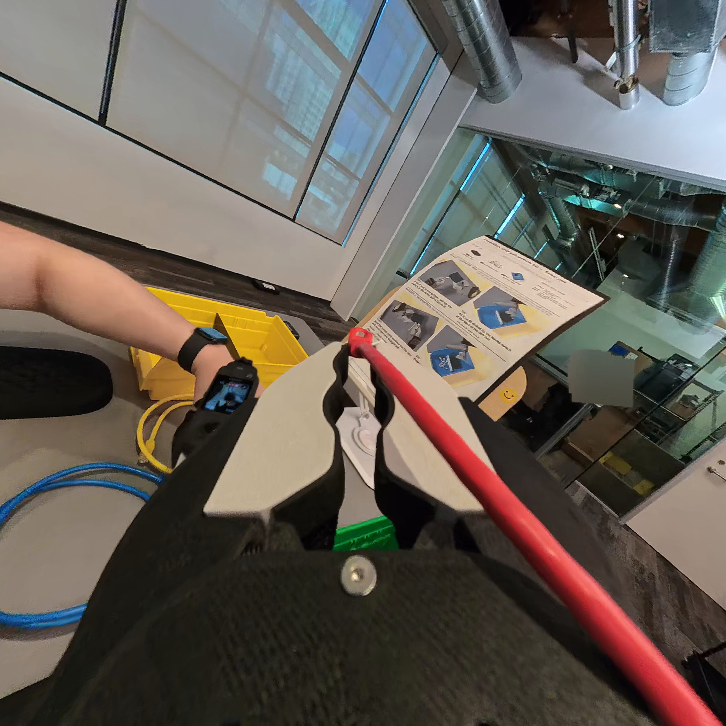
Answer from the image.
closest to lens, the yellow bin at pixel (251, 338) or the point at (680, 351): the yellow bin at pixel (251, 338)
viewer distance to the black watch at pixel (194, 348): 41 cm
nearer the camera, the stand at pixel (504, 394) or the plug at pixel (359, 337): the plug
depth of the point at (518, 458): 8 cm
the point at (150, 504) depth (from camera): 7 cm
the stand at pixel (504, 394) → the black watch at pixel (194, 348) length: 46 cm
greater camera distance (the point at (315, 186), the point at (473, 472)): the point at (315, 186)
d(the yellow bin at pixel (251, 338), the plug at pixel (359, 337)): 66 cm
